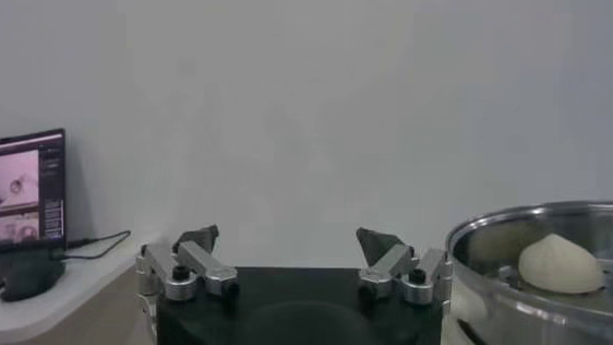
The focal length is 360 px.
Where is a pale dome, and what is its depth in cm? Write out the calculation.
Pixel: (559, 264)
Edges: (550, 291), (574, 243)
Size in the image = √((574 - 550)² + (291 - 243)²) = 54 px
Actual size ≈ 6.2 cm
Distance = focal length × actual size / size in the image = 360 × 6.2 / 54 = 41.3 cm
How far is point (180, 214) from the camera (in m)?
0.750
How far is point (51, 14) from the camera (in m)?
0.784
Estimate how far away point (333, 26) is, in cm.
68.6
